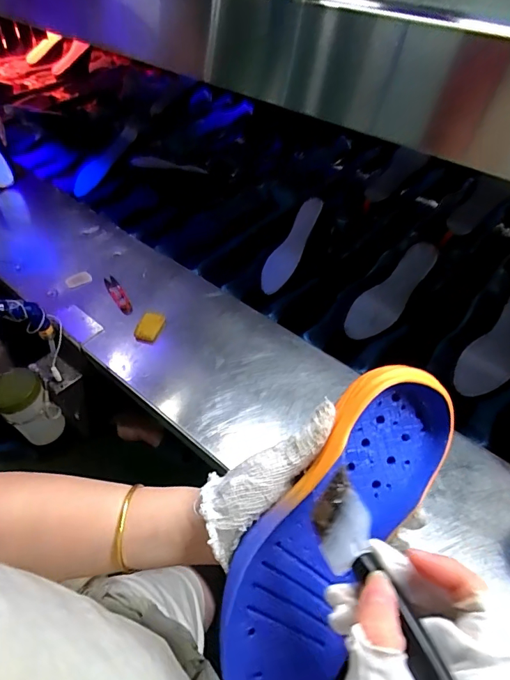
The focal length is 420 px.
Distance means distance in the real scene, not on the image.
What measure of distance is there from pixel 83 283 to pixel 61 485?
51.2cm

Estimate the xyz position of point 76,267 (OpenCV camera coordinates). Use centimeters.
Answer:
(-33.5, -13.6, 79.3)

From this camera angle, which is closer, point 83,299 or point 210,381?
point 210,381

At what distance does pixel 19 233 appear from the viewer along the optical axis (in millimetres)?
864

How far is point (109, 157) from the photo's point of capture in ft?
3.38

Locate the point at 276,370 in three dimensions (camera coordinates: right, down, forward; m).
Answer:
(0.033, 0.046, 0.637)

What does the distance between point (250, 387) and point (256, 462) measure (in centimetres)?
31.3

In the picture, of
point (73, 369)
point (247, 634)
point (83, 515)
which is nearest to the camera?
point (247, 634)

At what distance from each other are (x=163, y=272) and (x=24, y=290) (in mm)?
251

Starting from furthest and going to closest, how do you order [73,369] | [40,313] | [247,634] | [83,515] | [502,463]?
[73,369] > [40,313] > [502,463] > [83,515] > [247,634]

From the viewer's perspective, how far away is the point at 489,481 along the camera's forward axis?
1.725 feet

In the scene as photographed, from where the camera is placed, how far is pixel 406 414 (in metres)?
0.31

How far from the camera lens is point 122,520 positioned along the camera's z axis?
12.22 inches

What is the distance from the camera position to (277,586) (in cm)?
28.5

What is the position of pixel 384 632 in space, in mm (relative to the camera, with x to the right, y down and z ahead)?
(57, 129, 186)

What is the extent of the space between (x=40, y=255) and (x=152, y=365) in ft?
1.22

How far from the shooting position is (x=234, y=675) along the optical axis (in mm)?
269

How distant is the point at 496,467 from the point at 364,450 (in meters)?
0.34

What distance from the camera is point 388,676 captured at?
17.6 centimetres

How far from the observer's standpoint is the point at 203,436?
557 mm

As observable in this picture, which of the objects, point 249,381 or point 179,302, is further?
point 179,302

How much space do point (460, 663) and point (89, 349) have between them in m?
0.60
